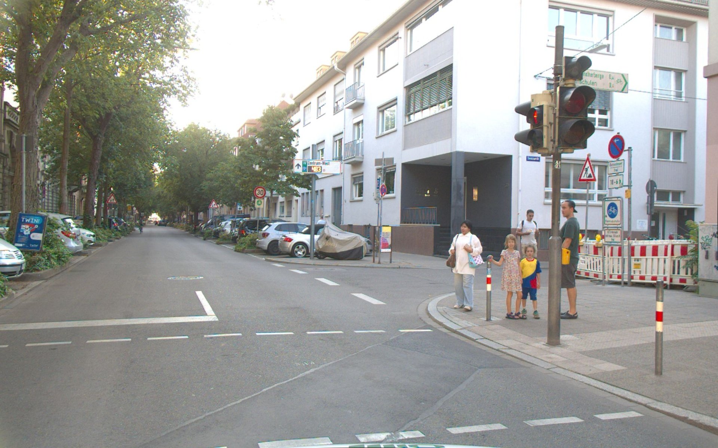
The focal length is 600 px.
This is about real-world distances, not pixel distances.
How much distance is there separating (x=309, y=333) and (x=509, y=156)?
17.7m

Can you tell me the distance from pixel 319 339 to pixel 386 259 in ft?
51.1

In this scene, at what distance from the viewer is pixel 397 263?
21.2 metres

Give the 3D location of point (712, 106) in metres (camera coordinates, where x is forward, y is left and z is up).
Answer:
(12.78, -7.35, 2.29)

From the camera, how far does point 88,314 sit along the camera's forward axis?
31.0ft

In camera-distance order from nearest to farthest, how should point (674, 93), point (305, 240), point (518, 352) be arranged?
1. point (518, 352)
2. point (305, 240)
3. point (674, 93)

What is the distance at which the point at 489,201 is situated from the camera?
2563cm

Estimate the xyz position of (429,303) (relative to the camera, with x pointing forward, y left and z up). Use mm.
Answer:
(11296, -1208, -1490)

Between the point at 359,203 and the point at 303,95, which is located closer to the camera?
the point at 359,203

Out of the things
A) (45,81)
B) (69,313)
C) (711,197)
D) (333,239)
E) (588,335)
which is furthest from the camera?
(333,239)

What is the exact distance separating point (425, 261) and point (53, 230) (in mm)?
12319

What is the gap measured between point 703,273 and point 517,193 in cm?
1187

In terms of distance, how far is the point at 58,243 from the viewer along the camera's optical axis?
16706mm

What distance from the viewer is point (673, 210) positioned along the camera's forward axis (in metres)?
27.4

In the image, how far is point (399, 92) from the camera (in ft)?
94.2

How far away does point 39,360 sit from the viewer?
648cm

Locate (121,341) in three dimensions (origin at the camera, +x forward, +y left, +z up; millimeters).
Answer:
(7479, 3017, -1436)

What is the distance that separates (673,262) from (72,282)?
13.9m

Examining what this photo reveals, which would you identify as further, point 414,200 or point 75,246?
point 414,200

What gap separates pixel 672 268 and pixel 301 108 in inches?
1464

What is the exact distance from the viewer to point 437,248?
25.0 metres

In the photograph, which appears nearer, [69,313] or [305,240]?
[69,313]

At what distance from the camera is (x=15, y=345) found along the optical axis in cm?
724
